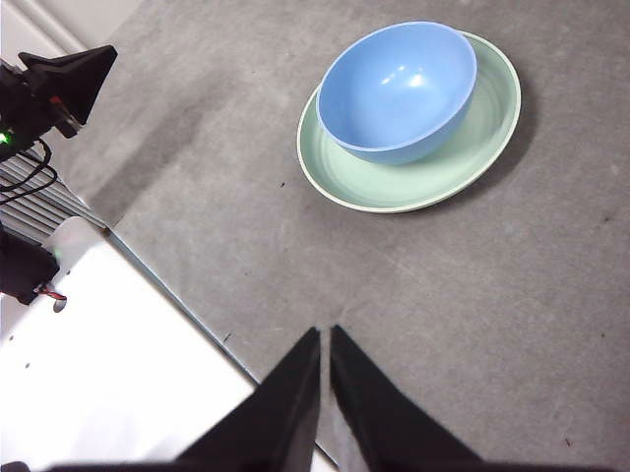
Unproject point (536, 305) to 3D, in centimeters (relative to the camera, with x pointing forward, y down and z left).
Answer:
(30.9, 4.9, -14.8)

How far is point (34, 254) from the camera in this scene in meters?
0.48

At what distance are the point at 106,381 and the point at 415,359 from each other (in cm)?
29.0

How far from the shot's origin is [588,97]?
0.36 metres

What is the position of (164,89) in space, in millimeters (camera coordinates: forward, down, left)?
(589, -192, 209)

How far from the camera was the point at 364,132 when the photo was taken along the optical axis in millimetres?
416

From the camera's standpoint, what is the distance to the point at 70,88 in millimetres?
410

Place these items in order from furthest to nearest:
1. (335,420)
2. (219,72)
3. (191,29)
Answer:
(191,29) → (219,72) → (335,420)

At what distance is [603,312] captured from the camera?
0.959ft

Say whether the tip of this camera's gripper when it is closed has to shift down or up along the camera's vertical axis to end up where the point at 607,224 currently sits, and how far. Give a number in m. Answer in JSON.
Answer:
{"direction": "up", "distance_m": 0.037}

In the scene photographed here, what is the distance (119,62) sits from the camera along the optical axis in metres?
0.66

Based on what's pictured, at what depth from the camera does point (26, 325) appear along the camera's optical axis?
1.614 feet

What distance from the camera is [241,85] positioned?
53.6cm

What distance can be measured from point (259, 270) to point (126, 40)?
495 millimetres

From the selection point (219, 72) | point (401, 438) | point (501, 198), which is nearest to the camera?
point (401, 438)

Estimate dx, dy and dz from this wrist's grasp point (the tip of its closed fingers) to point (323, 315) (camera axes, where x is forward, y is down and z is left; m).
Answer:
(0.244, 0.037, 0.001)

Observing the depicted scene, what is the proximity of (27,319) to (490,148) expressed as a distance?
0.51 metres

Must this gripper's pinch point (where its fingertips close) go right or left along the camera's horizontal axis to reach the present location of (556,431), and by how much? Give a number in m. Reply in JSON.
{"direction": "right", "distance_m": 0.144}

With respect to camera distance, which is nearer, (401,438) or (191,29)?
(401,438)

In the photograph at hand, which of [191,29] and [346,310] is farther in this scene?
[191,29]

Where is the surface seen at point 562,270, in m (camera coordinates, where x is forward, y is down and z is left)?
(0.312, 0.025, -0.168)

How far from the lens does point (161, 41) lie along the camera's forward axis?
0.65 metres

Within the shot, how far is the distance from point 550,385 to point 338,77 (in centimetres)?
30.2

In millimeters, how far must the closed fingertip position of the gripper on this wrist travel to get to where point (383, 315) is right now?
233

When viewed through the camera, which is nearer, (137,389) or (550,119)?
(550,119)

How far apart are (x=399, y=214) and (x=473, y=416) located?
0.547 feet

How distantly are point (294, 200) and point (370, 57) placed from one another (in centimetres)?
15.1
